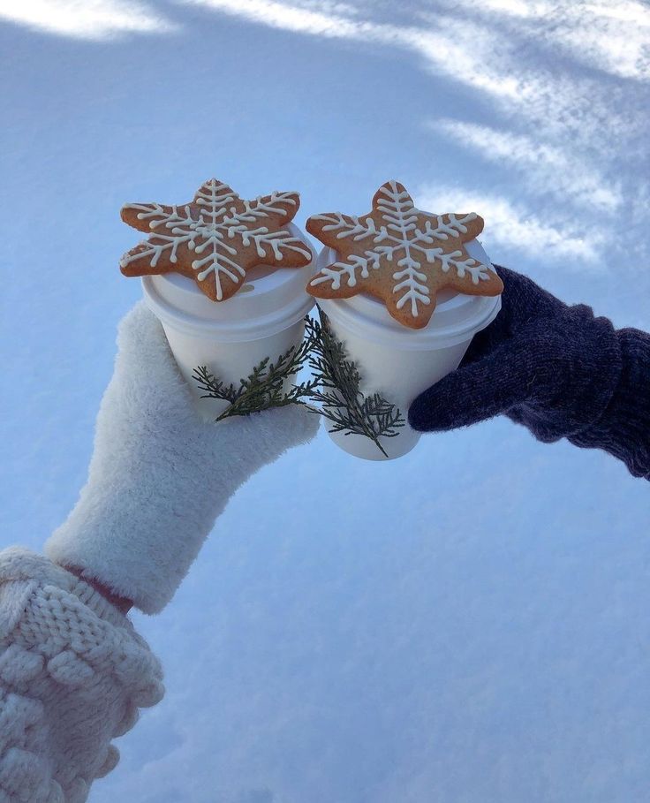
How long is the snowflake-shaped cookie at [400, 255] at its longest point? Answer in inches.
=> 3.8
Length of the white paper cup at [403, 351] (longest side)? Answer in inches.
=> 4.9
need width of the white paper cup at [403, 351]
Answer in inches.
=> 3.3
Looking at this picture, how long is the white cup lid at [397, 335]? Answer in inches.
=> 3.5
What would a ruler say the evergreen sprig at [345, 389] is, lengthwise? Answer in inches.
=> 3.3
